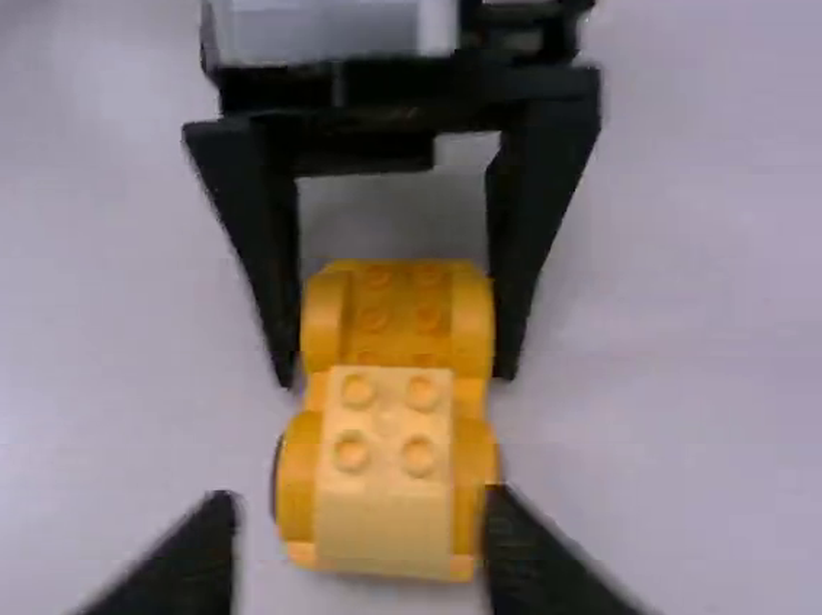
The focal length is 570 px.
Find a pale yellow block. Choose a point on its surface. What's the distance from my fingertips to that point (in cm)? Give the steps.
Where the fingertips would meet: pixel (363, 519), depth ≈ 9.5 cm
Pale yellow block: pixel (384, 486), depth ≈ 12.8 cm
Forward = object depth − fingertip depth = 12.8 − 9.5 = 3.3 cm
Right of the fingertips ≈ 0.5 cm
Down from the fingertips ≈ 0.5 cm
Straight-line distance = √(forward² + right² + down²) = √(3.3² + 0.5² + 0.5²) = 3.4 cm
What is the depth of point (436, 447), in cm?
13.1
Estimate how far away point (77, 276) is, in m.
0.222
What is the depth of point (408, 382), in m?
0.139
